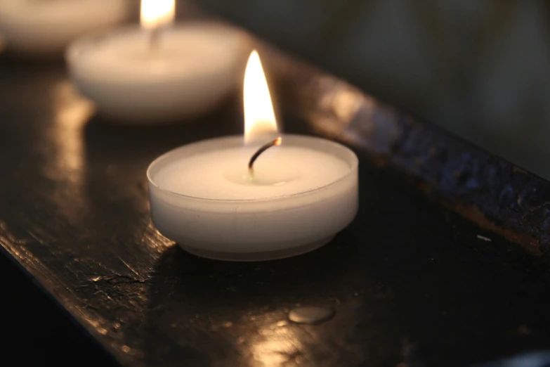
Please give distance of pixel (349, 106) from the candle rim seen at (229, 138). 0.050 meters
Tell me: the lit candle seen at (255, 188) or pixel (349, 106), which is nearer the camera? the lit candle seen at (255, 188)
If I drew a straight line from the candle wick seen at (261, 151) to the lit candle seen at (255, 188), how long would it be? 0.007 meters
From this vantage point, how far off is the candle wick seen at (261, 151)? 0.229 meters
